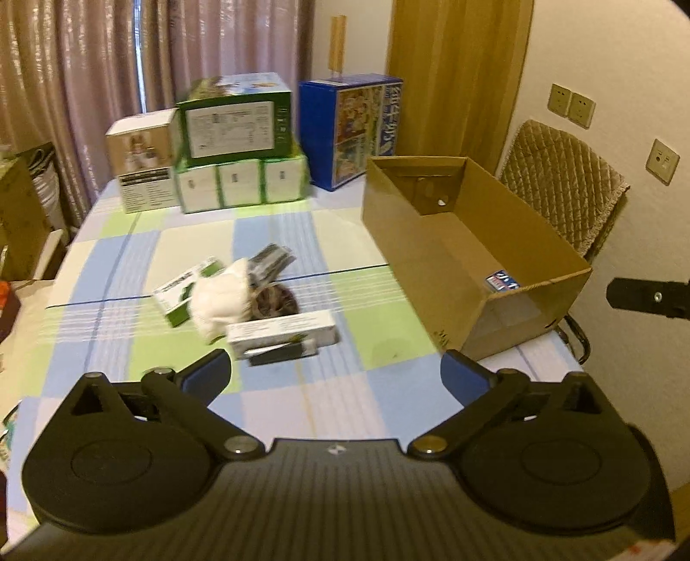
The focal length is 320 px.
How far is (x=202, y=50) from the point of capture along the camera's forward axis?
111.4 cm

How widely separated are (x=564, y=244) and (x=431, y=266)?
21.7cm

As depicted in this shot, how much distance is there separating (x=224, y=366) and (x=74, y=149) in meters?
1.740

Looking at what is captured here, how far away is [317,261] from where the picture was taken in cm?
51.0

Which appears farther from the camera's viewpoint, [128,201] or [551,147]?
[551,147]

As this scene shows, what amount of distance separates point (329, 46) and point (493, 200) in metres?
0.958

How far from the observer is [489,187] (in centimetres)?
52.1

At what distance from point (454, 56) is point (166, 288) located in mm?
905

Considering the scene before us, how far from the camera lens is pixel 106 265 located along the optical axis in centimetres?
46.1

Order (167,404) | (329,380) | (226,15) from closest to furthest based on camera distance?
(167,404)
(329,380)
(226,15)

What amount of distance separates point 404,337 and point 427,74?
2.393ft

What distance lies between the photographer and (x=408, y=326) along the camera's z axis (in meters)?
0.423

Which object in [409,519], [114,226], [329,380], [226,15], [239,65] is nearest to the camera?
[409,519]

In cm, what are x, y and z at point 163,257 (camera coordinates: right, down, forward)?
(-29.2, -2.8, 49.0)

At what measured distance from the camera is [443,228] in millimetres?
599

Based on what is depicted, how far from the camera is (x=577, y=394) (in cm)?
7.1

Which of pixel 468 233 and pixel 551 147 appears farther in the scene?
pixel 551 147

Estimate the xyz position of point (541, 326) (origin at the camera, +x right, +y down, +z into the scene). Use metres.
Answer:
(0.288, 0.074, 0.384)

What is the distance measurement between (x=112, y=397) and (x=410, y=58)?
905mm

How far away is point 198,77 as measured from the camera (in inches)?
47.27

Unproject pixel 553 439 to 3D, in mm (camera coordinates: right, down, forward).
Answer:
(48, 36, 52)

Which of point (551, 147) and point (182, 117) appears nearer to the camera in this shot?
point (182, 117)

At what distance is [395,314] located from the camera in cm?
43.7
